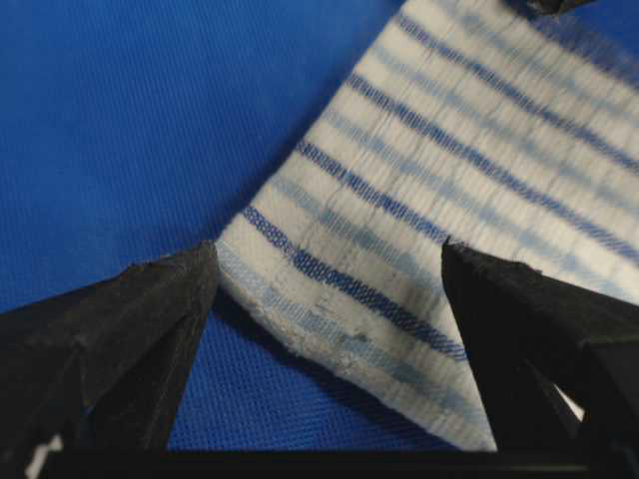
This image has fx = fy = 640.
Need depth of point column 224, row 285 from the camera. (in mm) 160 mm.
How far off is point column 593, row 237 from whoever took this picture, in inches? 6.9 in.
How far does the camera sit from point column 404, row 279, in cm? 16.5 cm.
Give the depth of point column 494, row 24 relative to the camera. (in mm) 197 mm.
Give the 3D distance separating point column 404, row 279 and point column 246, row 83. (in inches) 2.9 in.
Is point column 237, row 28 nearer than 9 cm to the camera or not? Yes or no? No.
